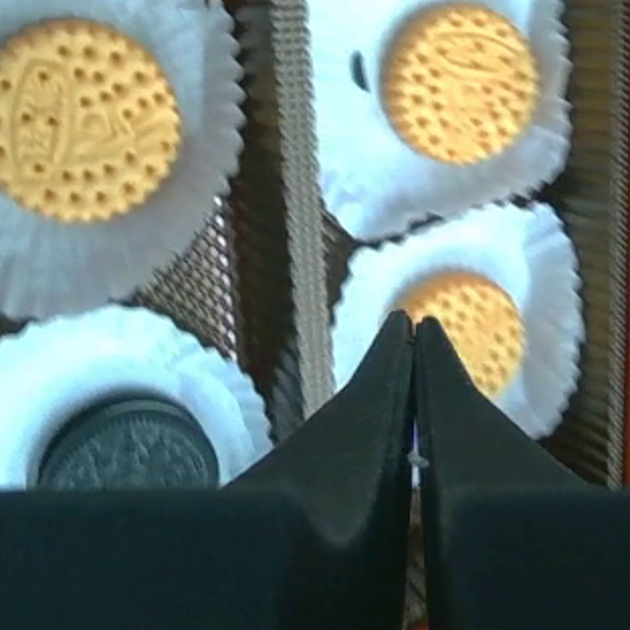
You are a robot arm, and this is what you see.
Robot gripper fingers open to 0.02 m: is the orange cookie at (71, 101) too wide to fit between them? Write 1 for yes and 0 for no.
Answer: 1
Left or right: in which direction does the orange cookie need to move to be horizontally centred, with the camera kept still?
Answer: right
